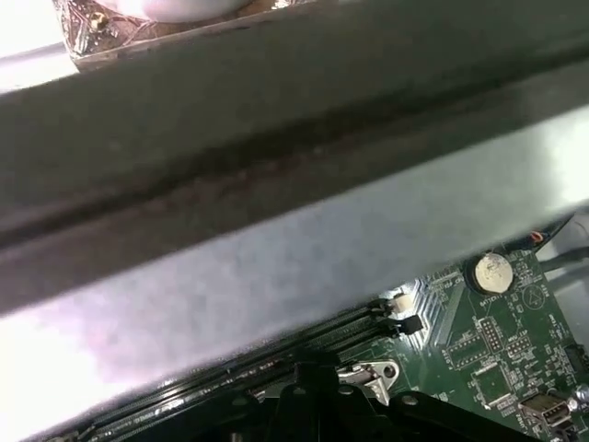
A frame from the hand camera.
The z-distance from the camera to the spot at <114, 16> is 20 cm.
The camera's distance to the spot at <71, 54> comes out to 20 cm.
The spot at <424, 294> is at a depth of 18 cm.
Measured point to point, the spot at <424, 294> and the spot at <114, 16> are 22 cm apart.
The spot at <556, 226> lies at roughly 20 cm from the camera.
